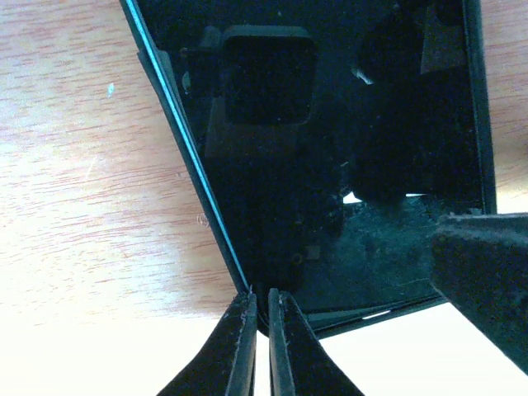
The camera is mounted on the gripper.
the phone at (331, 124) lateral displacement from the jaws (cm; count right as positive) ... 1.7
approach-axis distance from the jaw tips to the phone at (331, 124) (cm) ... 1.0
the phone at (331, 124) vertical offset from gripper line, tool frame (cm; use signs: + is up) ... 5.3
